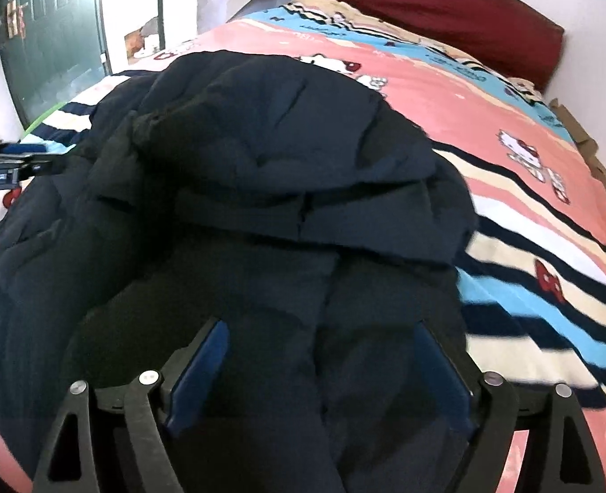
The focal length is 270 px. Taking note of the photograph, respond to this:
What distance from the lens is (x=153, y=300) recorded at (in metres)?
0.153

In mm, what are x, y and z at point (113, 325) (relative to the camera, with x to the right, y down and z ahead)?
(-116, 47, 132)

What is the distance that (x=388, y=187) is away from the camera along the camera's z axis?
0.765ft

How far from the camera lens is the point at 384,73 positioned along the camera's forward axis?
0.599m

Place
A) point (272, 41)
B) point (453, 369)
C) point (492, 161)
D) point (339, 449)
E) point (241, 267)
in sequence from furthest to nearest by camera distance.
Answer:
point (272, 41) → point (492, 161) → point (241, 267) → point (339, 449) → point (453, 369)

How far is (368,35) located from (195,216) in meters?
1.126

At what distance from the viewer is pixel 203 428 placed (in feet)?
0.353

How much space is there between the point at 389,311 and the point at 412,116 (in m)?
0.463

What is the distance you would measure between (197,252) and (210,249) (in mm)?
10

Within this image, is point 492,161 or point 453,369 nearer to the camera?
point 453,369

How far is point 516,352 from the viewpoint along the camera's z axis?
18.7cm

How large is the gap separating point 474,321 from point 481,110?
69.9 centimetres

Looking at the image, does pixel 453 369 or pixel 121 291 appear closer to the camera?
pixel 453 369

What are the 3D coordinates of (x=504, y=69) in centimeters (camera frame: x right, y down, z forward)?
(107.5, -98.1, 95.2)

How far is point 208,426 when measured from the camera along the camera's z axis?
0.357 ft

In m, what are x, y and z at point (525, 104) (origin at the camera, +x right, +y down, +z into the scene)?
(0.913, -0.600, 0.741)

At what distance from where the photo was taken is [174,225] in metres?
0.212

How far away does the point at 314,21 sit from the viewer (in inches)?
35.88

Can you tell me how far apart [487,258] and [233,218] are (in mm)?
298

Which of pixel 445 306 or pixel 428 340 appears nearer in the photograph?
pixel 428 340

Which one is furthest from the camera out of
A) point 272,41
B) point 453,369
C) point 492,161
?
point 272,41

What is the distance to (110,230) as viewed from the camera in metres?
0.187

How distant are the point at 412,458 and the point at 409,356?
0.221 ft
